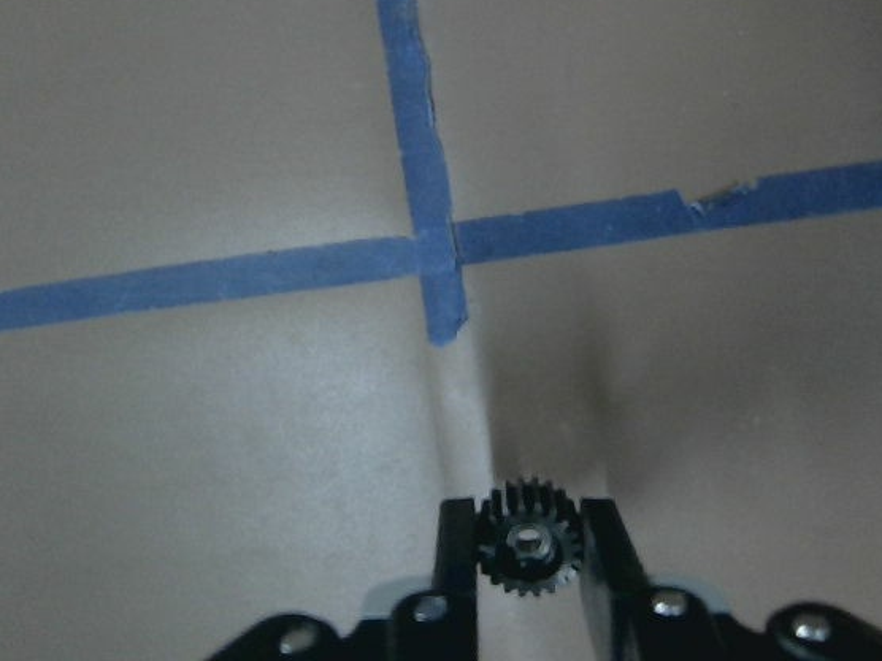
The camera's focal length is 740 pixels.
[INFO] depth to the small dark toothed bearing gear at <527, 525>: 0.146 meters.
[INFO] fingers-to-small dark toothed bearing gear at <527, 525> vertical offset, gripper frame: Up 0.011 meters.
